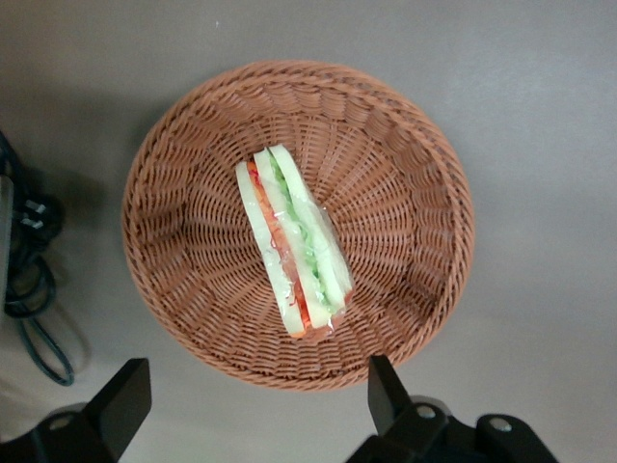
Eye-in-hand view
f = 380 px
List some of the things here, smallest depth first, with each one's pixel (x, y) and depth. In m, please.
wrapped sandwich: [310, 280]; 0.255 m
brown wicker basket: [395, 192]; 0.331 m

